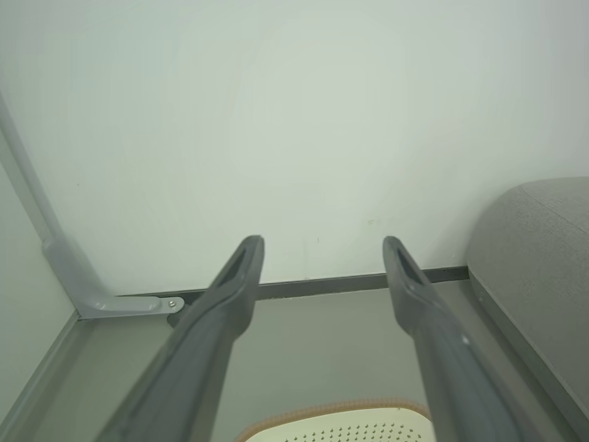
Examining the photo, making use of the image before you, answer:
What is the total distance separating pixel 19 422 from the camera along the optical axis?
47.9cm

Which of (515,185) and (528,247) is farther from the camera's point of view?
(515,185)

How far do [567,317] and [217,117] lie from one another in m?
0.68

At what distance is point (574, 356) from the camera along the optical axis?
1.377ft

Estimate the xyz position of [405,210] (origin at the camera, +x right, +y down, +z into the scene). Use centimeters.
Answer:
(25.8, -2.3, 68.0)

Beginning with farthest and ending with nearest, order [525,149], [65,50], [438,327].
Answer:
[525,149] → [65,50] → [438,327]

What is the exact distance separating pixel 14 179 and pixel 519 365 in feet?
3.38

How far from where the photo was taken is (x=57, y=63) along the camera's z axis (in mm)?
486

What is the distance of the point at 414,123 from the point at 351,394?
1.788ft

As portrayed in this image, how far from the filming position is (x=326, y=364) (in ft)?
2.02

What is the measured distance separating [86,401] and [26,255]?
0.953 ft

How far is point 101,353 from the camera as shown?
65.1cm

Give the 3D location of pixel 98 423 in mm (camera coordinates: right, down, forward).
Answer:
(-339, 350, 514)

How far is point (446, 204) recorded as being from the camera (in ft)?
2.23

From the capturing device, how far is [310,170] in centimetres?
61.1

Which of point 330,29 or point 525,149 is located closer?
point 330,29

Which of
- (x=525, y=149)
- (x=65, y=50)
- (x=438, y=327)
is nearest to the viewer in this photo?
(x=438, y=327)

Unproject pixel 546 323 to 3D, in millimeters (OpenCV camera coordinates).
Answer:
(442, 180, 471)

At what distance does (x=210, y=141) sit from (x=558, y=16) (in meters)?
0.66

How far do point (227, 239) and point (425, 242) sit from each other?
1.579 ft

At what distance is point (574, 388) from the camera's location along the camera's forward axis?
417 millimetres

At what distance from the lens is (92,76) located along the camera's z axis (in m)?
0.50
